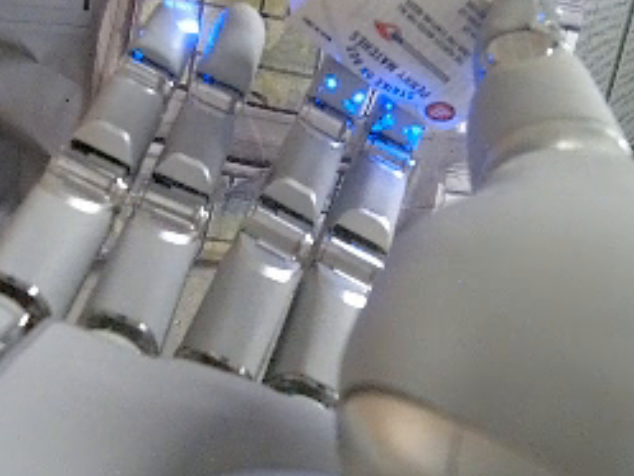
The estimated depth of the spot at [16, 64] from the camera is 0.622 meters.
The estimated depth of the spot at [44, 85] from the camera is 0.629 meters.
The estimated depth of the spot at [44, 54] from the camera is 0.627 meters.
The estimated depth of the spot at [64, 39] from the camera is 0.629 meters.
The estimated depth of the spot at [271, 47] from the camera is 0.641 meters.
The estimated depth of the spot at [278, 24] from the camera is 0.631 meters.
Measured in 3D, the distance from the spot at [64, 39] to the spot at [44, 54] is 0.029 meters.
